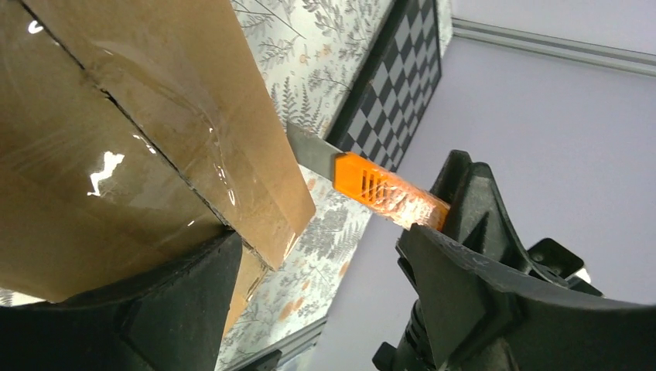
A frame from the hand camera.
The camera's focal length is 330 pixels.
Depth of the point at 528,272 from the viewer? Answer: Around 216 mm.
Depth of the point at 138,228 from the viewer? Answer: Around 101 mm.
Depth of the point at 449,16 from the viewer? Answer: Around 685 mm.
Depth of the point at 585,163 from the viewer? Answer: Around 636 mm.
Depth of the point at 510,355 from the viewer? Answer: Around 67 mm.
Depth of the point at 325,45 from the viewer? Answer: Around 353 mm.
